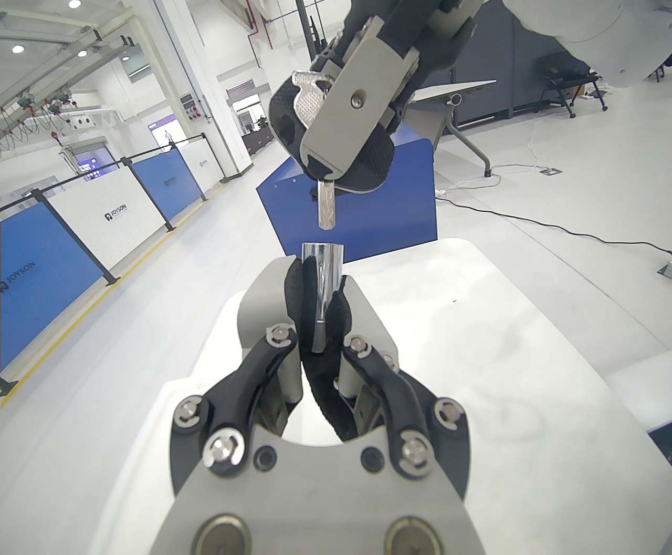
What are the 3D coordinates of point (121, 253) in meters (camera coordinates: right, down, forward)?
(-2.626, -0.377, 3.195)

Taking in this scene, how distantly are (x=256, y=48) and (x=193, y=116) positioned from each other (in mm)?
2197

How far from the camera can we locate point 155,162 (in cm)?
393.7

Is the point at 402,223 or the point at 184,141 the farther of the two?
the point at 184,141

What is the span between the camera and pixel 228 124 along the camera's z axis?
5.317 meters

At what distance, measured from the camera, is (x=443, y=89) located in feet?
6.557

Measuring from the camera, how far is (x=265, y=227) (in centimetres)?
278.2

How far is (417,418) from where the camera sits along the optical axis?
0.217ft

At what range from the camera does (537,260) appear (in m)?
1.237

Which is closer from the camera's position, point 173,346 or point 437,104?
point 173,346

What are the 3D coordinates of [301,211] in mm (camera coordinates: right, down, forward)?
(-51, -178, 629)

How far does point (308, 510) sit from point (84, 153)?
6522 millimetres

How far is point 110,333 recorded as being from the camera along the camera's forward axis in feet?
6.480

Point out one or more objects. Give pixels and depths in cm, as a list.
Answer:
- lock (320, 259): 11.5 cm
- key (326, 206): 11.7 cm

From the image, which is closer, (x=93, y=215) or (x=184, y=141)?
(x=93, y=215)

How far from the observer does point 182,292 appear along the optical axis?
216.9cm

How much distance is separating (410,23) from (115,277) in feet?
12.881

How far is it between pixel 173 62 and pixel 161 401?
20.054ft
